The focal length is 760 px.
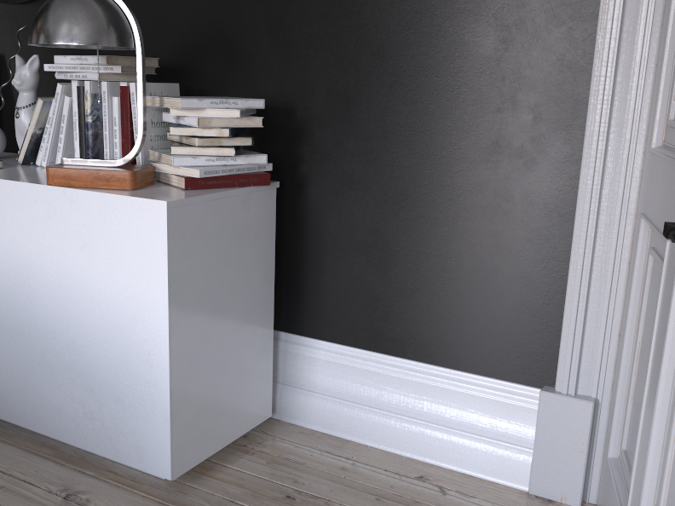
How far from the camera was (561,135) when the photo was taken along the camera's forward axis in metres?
2.15

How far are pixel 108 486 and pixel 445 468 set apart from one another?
3.50ft

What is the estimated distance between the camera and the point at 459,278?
2.37 metres

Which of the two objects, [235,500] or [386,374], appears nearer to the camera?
[235,500]

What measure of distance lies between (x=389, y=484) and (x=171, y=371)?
77 centimetres

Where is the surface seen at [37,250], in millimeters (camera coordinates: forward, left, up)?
(2310, 934, 7)

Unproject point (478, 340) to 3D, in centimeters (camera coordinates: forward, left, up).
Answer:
(238, -44, -27)

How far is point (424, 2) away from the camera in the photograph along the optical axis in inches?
89.5

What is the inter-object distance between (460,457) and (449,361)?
12.1 inches

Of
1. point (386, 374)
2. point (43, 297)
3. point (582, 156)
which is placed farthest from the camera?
point (386, 374)

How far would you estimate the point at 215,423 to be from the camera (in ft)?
7.80

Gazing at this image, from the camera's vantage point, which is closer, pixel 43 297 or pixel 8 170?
pixel 43 297

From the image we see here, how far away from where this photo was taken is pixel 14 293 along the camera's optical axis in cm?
240

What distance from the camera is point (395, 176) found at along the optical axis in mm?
2413

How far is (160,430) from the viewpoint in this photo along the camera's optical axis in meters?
2.19

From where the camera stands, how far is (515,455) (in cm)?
235

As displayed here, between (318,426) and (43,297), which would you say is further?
(318,426)

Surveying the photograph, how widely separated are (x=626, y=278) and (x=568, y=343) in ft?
0.80

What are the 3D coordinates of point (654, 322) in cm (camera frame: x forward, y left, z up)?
(177, -73, -16)

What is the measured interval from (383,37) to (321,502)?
4.66 feet

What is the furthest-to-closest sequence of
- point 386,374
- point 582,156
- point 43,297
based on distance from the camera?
point 386,374 → point 43,297 → point 582,156

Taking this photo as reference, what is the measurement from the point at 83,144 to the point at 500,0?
1413mm

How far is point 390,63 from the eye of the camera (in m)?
2.36
